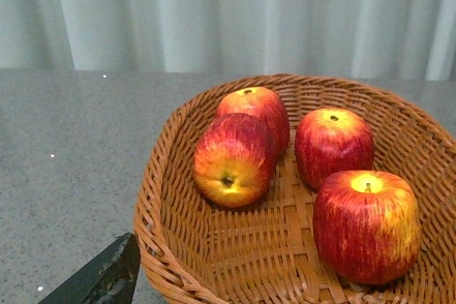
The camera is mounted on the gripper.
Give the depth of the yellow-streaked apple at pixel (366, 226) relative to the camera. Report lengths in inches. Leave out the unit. 9.3
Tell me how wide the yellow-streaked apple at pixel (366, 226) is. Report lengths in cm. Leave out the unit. 6.5
